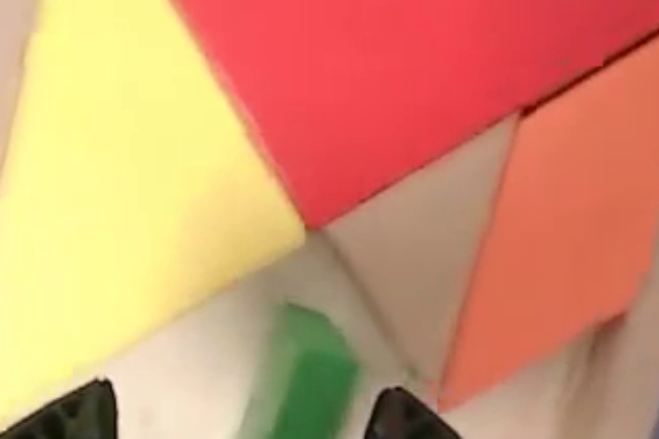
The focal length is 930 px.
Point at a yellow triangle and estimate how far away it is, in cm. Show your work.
Pixel: (141, 203)
Endpoints: (9, 151), (298, 216)
Span in the image = sqrt((298 - 9)**2 + (216 - 151)**2) = 296 px
Actual span ~ 4.8 cm
Distance = focal length * actual span / span in the image = 930 * 4.8 / 296 = 15.1 cm
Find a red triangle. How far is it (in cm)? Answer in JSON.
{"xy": [371, 36], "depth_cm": 14.5}
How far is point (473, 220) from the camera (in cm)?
14.7
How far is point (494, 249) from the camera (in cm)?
14.8
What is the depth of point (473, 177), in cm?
14.7
